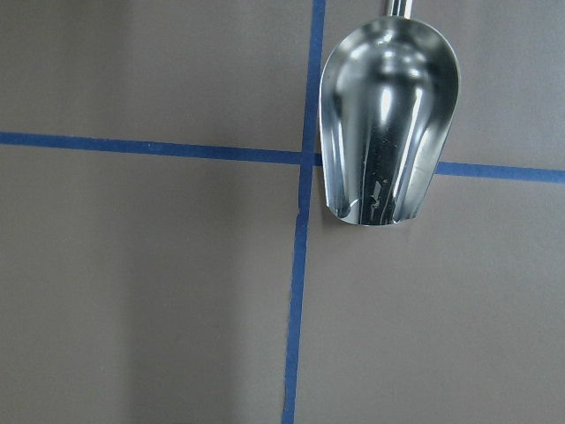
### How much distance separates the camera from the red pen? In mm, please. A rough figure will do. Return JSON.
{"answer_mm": null}

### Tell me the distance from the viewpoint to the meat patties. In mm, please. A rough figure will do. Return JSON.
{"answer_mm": null}

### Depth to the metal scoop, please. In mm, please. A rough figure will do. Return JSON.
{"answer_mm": 294}

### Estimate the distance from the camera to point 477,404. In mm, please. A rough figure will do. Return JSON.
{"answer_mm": 327}

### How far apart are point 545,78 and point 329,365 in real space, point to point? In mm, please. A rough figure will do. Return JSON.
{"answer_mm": 285}

